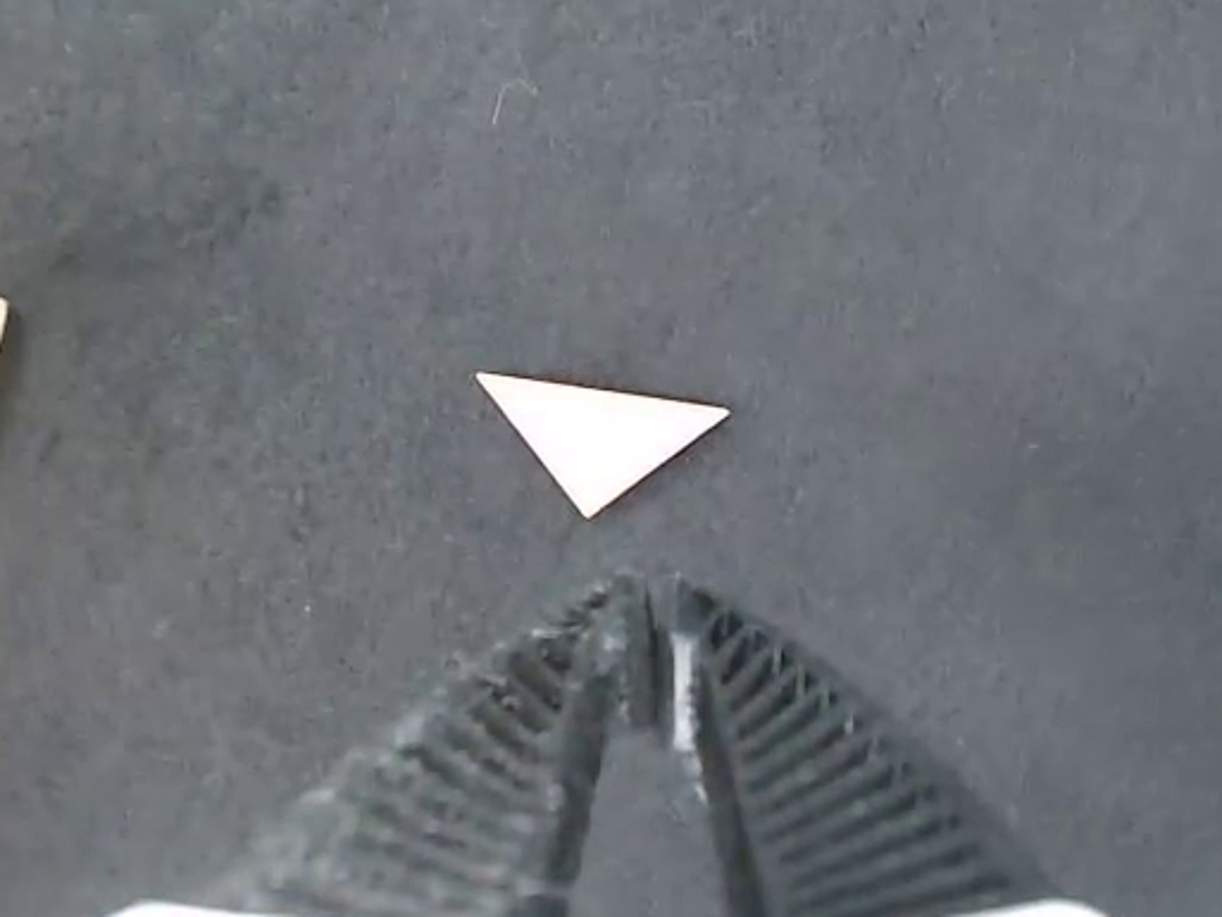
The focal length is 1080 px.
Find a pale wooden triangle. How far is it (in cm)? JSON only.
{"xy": [603, 434], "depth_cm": 21.8}
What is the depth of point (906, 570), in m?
0.236
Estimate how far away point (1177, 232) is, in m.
0.233
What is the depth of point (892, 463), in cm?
23.2
